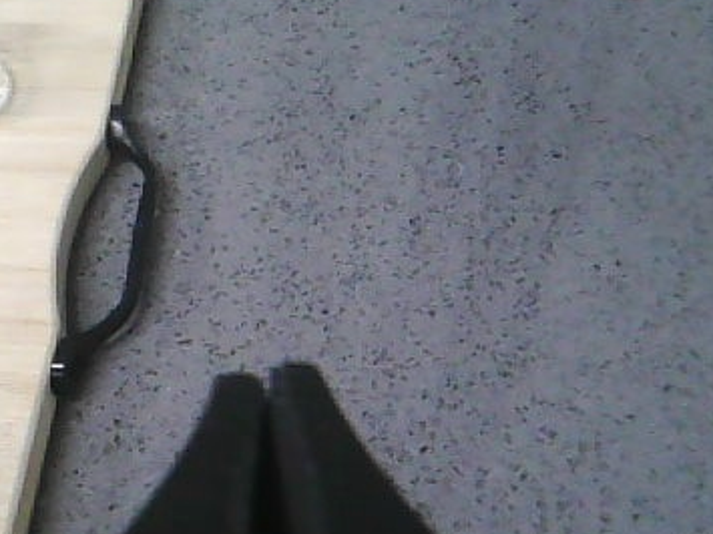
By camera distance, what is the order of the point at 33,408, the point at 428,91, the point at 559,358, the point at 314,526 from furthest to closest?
the point at 428,91 > the point at 559,358 > the point at 33,408 > the point at 314,526

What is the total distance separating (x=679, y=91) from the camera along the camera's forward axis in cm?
38.6

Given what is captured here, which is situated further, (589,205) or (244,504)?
(589,205)

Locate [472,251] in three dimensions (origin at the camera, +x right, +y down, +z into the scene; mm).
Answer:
(40, -5, 341)

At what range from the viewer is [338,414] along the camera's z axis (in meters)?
0.104

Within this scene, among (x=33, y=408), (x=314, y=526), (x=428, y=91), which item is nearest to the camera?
(x=314, y=526)

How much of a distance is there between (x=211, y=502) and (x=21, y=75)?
306mm

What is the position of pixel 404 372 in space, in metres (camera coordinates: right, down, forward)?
(0.015, 0.033, 0.315)

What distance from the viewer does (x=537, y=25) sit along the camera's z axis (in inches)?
15.92

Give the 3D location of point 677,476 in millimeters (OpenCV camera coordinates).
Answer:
(92, 60, 302)

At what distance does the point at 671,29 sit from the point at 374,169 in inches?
5.65

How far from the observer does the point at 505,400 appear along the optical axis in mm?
312

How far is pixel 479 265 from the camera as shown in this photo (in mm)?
338

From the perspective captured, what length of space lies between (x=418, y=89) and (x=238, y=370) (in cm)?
13.8

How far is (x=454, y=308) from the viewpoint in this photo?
329mm

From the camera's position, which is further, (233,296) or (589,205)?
(589,205)

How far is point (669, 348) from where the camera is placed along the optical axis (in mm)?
325

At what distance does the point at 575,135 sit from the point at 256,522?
0.305 meters

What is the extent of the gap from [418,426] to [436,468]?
14 mm

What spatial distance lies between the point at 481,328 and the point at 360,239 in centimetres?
5.1

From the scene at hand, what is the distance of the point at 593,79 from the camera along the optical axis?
388mm

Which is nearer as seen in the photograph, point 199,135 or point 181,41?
point 199,135

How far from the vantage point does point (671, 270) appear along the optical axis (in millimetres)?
341
